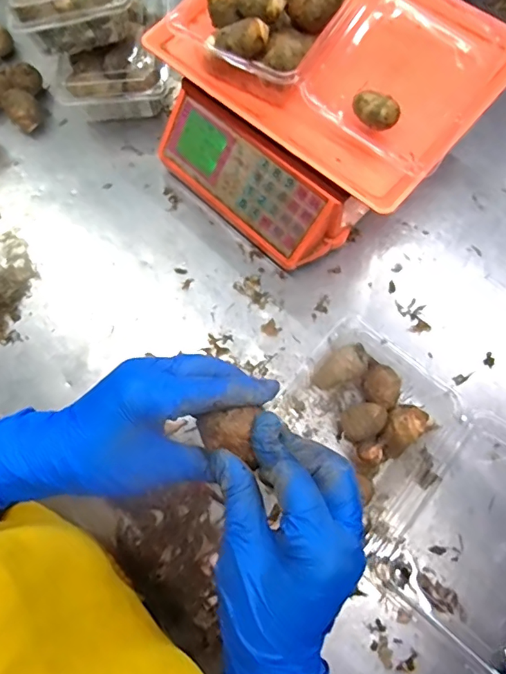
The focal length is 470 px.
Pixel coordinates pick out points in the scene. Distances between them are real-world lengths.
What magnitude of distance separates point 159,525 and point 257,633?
0.21 m

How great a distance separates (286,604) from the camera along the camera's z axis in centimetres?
24.9

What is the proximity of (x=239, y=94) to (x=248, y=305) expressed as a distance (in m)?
0.21

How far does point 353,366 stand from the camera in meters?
0.45

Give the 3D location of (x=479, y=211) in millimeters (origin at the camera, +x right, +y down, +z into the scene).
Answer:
(246, -138, 518)

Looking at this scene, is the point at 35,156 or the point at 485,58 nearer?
the point at 485,58

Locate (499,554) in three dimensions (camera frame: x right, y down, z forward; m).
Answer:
(0.211, 0.184, 0.441)

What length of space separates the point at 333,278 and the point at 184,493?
0.855 ft

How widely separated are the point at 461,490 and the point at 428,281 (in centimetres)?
20.1

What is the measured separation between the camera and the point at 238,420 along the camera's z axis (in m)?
0.29

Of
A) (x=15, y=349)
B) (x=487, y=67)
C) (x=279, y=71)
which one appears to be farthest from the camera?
(x=15, y=349)

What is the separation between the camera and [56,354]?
0.49 meters

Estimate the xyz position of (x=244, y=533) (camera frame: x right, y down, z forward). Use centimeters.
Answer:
(-0.5, 10.5, 26.7)

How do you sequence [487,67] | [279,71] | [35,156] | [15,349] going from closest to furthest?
[279,71] → [487,67] → [15,349] → [35,156]

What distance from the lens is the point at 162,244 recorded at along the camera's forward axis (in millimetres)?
512

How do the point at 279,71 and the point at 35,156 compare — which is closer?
the point at 279,71

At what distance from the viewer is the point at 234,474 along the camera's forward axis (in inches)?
11.03

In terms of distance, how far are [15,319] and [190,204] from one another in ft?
0.75

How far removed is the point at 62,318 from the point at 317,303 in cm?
27.0

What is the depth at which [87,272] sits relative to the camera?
1.656 feet

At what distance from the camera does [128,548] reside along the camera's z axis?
439 millimetres

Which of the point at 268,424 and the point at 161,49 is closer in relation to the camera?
the point at 268,424

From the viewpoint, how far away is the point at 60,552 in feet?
0.86
